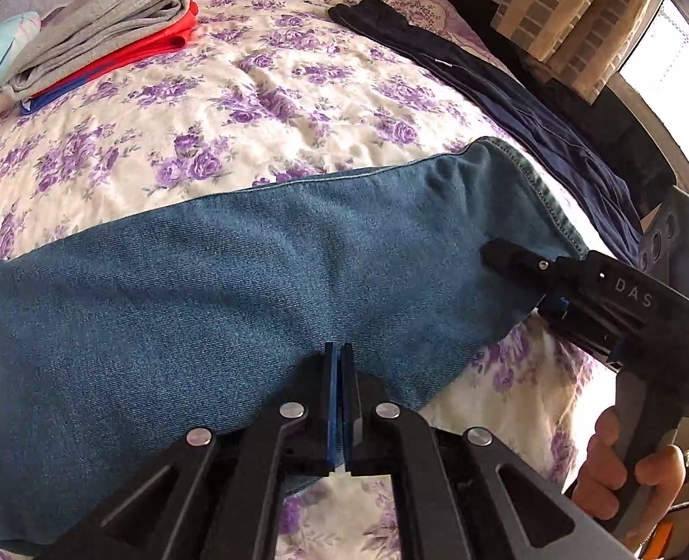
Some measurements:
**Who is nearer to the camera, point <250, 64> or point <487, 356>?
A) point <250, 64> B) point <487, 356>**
B

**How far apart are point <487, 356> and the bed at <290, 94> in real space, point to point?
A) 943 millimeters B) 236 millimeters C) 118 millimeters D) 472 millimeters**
B

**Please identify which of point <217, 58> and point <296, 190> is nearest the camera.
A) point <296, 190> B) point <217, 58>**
A

